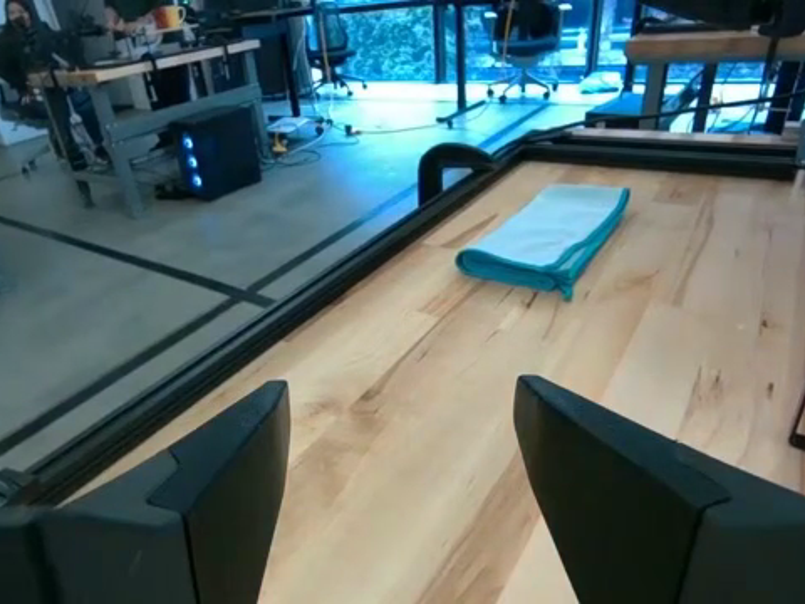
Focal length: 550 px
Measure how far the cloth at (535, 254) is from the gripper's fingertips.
approximately 39.6 cm

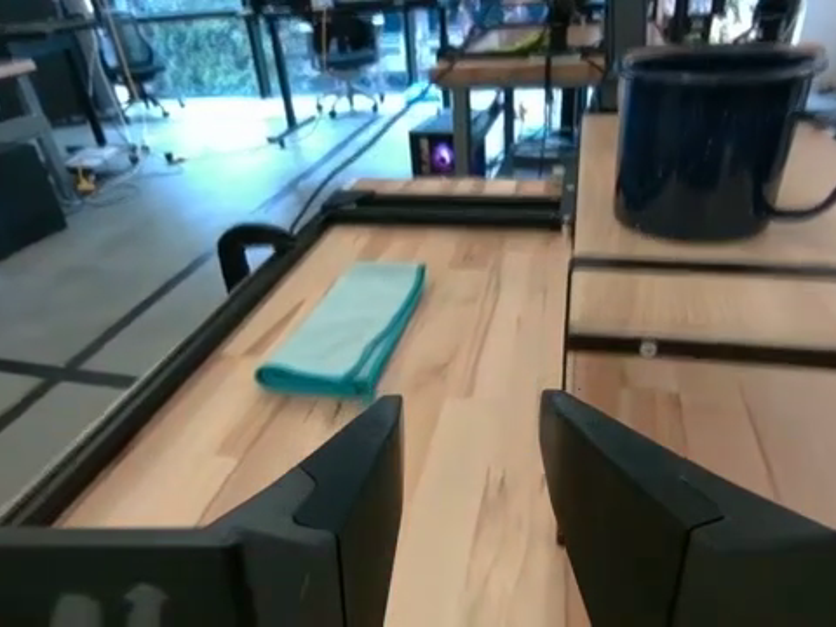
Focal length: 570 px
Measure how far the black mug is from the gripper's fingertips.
approximately 24.6 cm

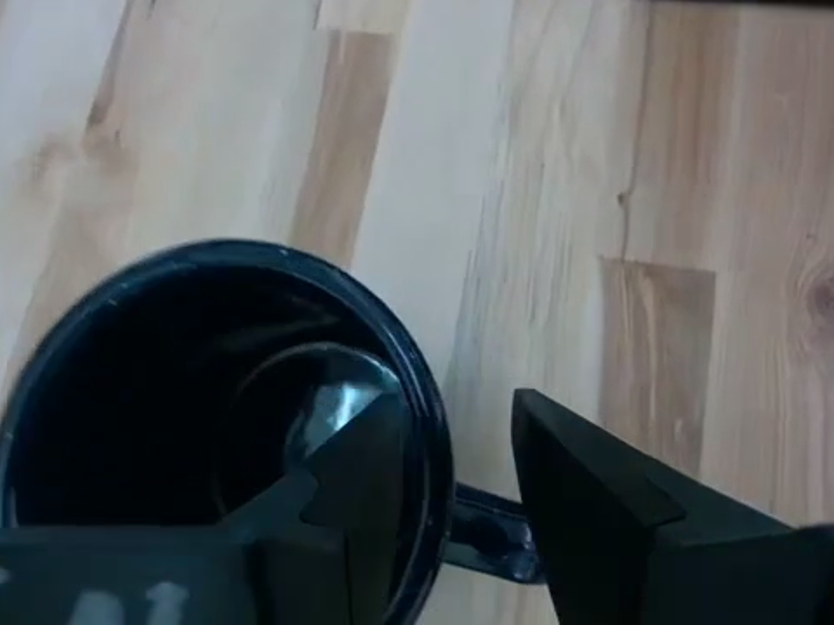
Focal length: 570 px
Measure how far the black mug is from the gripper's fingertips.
approximately 7.0 cm

